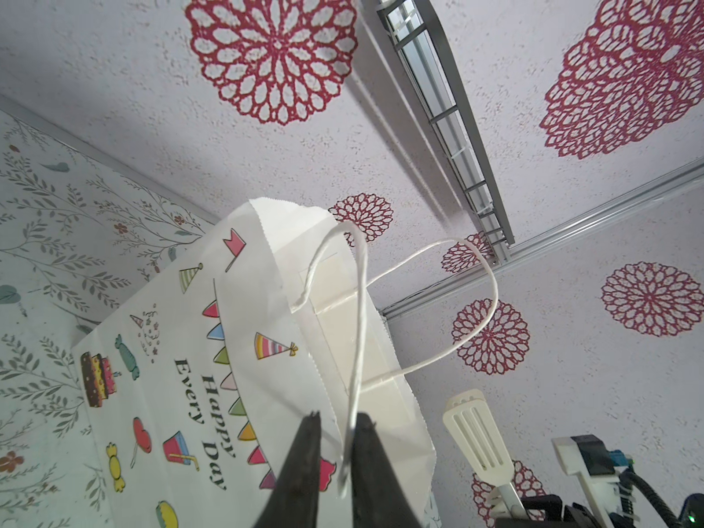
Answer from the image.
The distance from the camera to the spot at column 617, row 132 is 63.2 centimetres.
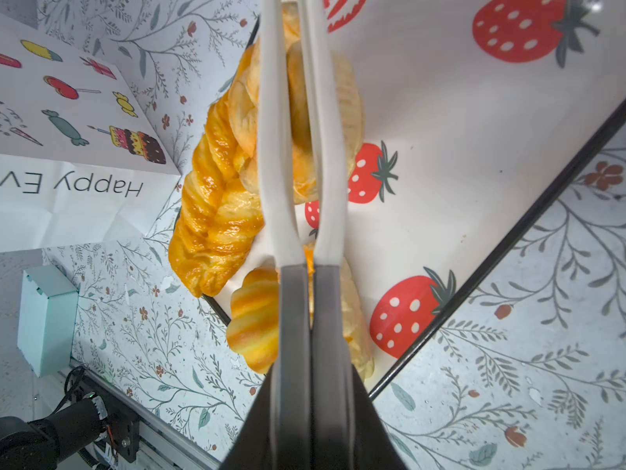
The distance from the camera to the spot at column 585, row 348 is 16.0 centimetres.
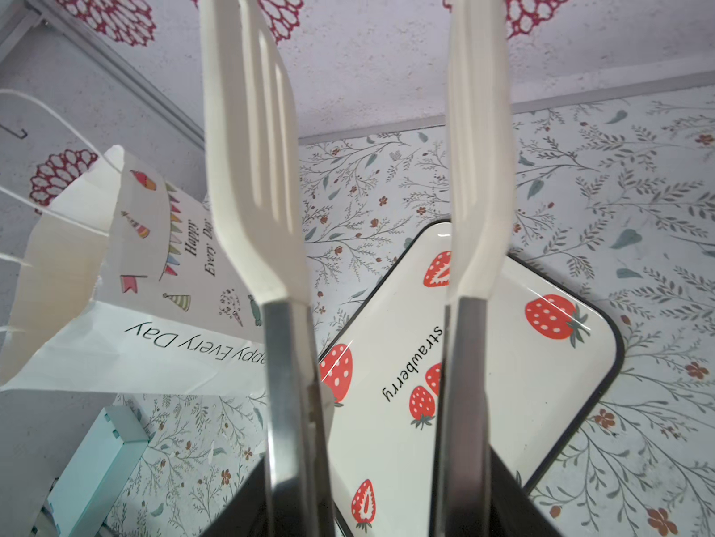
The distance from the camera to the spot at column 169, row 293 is 31.4 centimetres.
